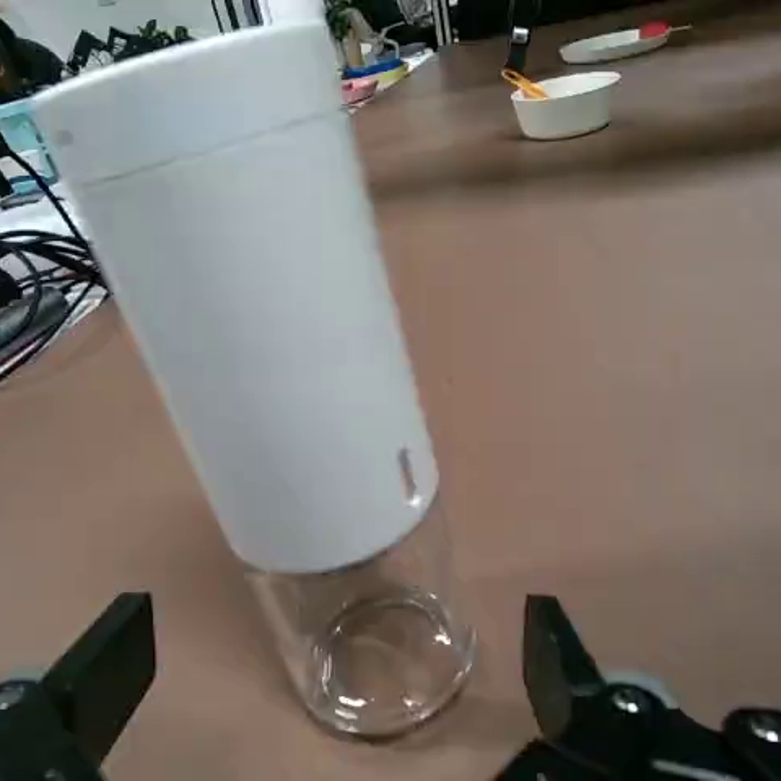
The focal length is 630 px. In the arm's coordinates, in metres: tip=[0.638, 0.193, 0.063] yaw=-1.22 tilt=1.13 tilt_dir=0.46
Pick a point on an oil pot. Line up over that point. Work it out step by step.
Oil pot: pixel (295, 357)
Where the gripper would land: (343, 604)
Gap right in the picture ≈ 0.007 m, after correcting for the viewing angle (in raw pixels, the point is left of the landing spot)
Gap up in the picture ≈ 0.008 m
Picture right, in the arm's axes = (cos(yaw), sin(yaw)) = (cos(-1.22), sin(-1.22)) = (0.344, -0.939)
Picture up, in the arm's axes = (-sin(yaw), cos(yaw)) = (0.939, 0.344)
Move = gap right × picture right + gap up × picture up = 0.007 × (0.344, -0.939) + 0.008 × (0.939, 0.344) = (0.010, -0.004) m
Target = tip + move = (0.638, 0.193) + (0.010, -0.004) = (0.648, 0.189) m
Length of the move = √(0.010² + (-0.004)²) = 0.011 m
Lined up to begin with (within 0.02 m)? 0.011 < 0.02, so yes
